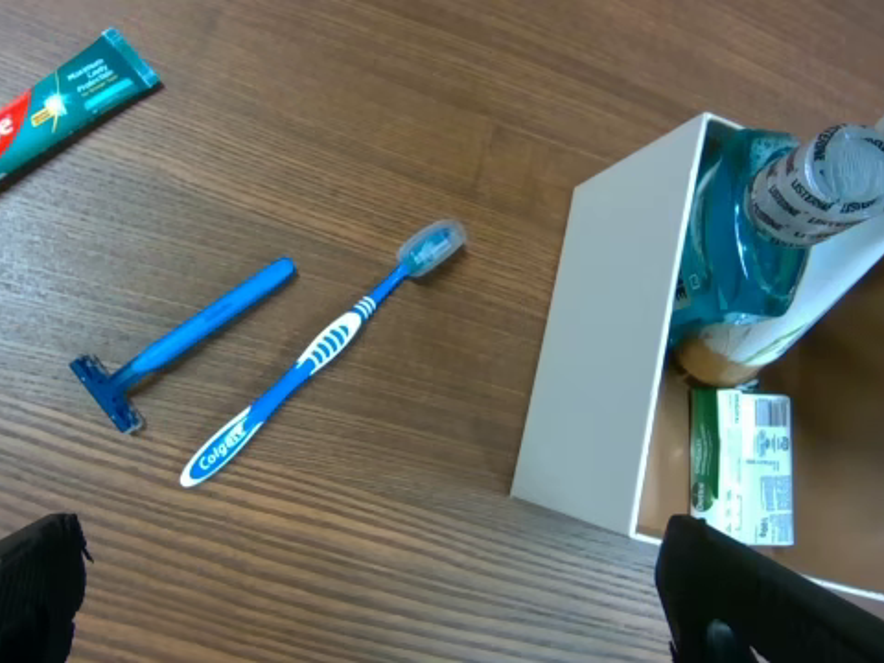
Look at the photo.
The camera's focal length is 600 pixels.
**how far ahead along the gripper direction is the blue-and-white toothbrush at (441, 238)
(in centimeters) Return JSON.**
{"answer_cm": 22.9}

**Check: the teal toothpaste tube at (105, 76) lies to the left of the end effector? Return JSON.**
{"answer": true}

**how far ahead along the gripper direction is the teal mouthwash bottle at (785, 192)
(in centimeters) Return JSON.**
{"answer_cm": 13.3}

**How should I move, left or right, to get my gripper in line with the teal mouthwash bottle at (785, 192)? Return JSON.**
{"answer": "right"}

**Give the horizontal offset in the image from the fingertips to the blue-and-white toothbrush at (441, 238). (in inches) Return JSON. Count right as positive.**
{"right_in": 1.4}

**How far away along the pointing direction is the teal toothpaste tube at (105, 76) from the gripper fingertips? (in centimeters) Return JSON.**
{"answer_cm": 24.1}

